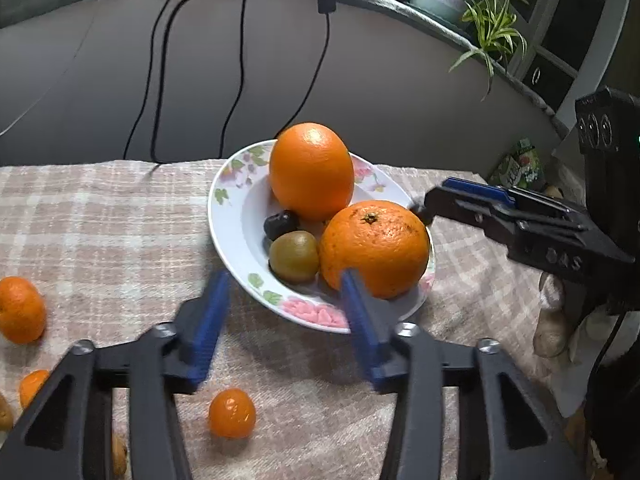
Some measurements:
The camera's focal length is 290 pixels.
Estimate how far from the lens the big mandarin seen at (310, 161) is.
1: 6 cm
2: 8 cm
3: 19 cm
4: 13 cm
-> 3: 19 cm
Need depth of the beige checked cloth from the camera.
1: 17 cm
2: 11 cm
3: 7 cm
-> 1: 17 cm
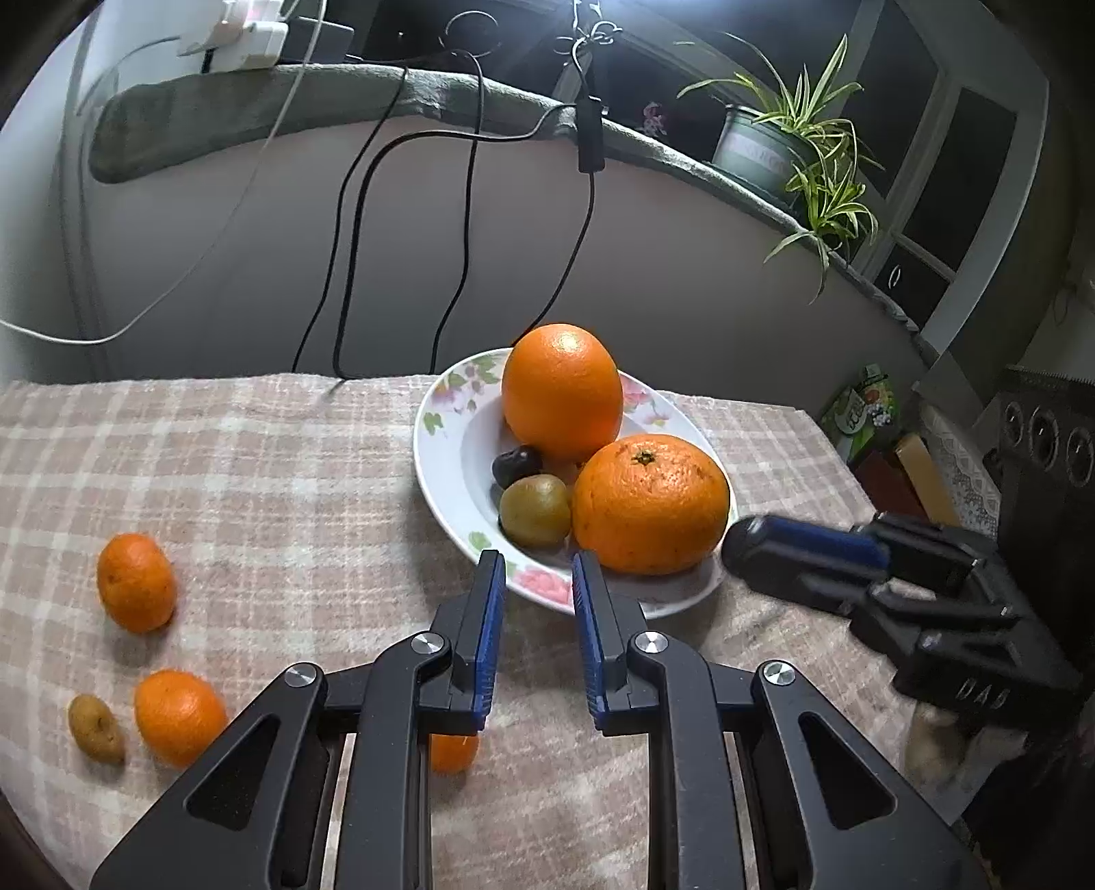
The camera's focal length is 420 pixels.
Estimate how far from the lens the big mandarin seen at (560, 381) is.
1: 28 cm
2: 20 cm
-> 2: 20 cm
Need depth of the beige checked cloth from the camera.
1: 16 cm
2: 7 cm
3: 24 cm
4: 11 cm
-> 1: 16 cm
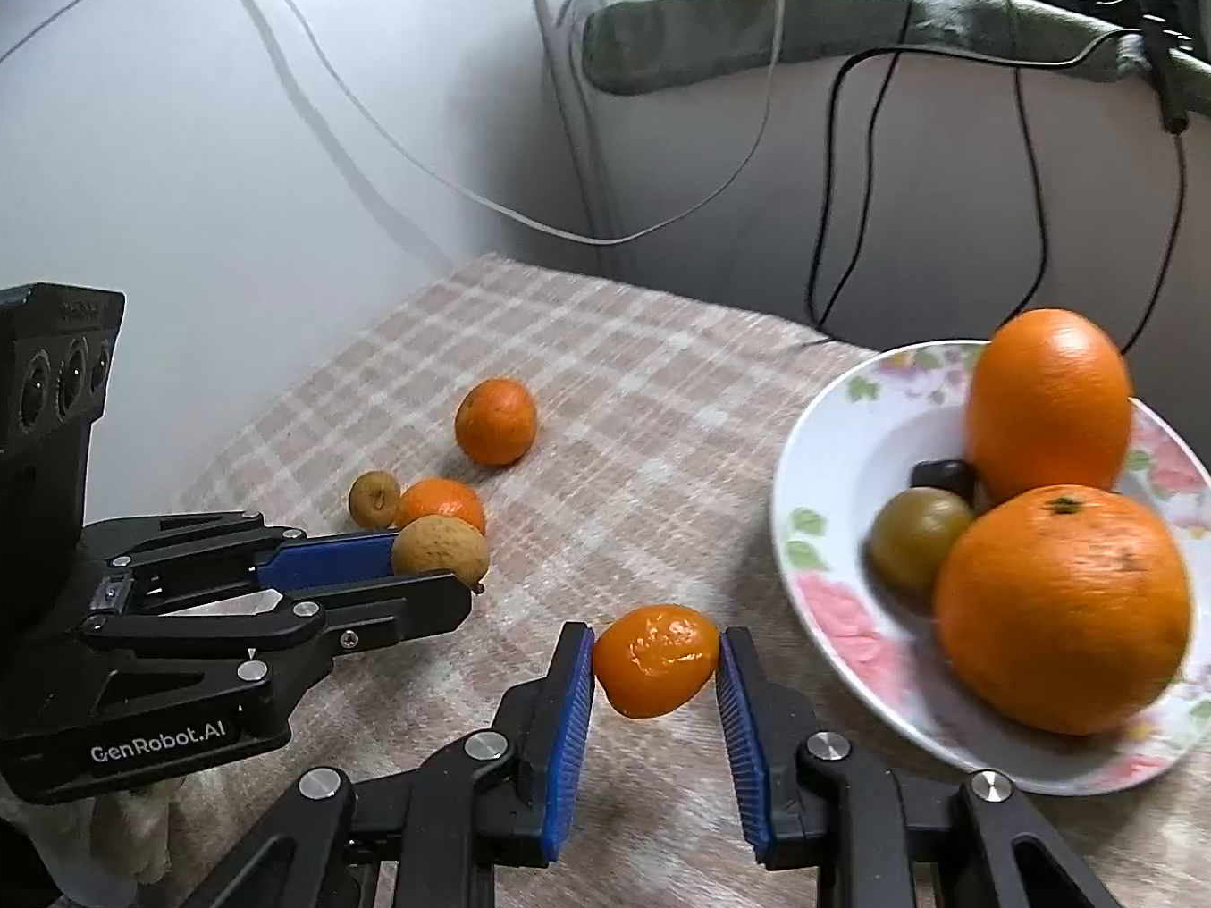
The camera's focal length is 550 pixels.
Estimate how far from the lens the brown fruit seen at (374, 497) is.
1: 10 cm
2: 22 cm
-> 2: 22 cm
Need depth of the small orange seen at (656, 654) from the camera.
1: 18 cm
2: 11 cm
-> 2: 11 cm
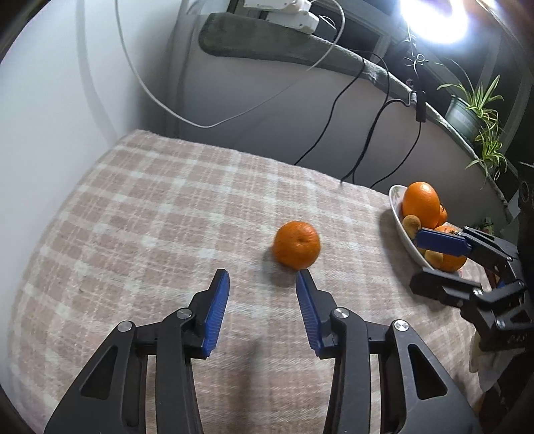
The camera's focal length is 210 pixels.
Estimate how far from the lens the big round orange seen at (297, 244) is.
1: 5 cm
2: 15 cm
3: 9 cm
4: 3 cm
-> 2: 15 cm
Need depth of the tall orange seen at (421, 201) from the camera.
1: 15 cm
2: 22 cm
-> 2: 22 cm
